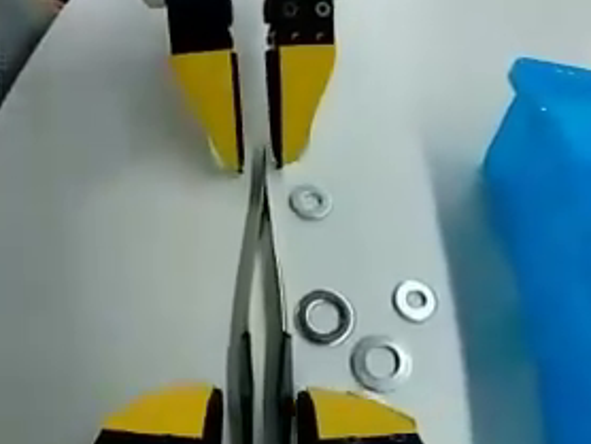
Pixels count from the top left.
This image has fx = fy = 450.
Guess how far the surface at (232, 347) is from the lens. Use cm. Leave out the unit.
13.6
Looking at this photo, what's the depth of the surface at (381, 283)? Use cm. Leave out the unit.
15.3
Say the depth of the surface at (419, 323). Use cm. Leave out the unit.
14.6
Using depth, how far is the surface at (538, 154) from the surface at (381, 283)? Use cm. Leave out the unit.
7.2
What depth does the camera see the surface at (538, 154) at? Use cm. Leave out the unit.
14.0
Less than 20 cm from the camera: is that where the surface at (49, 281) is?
Yes.
